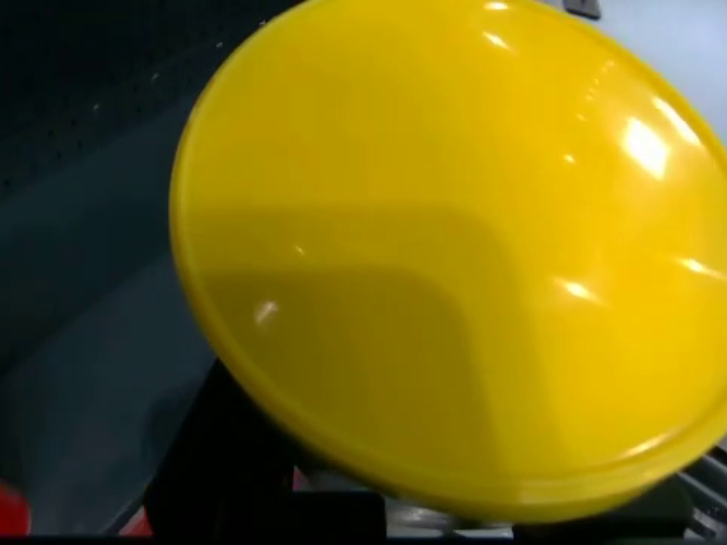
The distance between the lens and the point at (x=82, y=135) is 0.460 meters.
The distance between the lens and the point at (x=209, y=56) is 0.559 meters.
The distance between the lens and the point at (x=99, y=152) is 0.475 meters.
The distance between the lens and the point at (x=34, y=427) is 0.316 meters.
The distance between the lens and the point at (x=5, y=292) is 0.370 meters.
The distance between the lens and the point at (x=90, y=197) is 0.441 meters.
